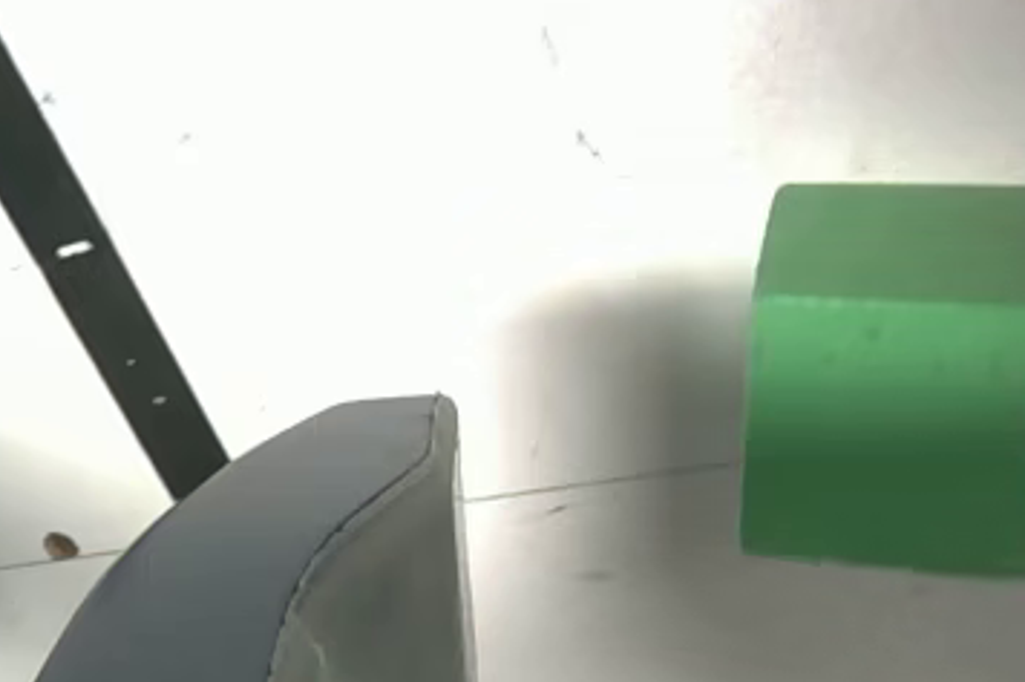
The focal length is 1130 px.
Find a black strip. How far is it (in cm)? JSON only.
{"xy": [4, 139], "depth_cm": 20.6}
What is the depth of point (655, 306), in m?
0.18
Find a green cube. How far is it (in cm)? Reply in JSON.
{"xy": [919, 381], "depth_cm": 13.6}
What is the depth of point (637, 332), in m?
0.19
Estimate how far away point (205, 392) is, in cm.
22.5
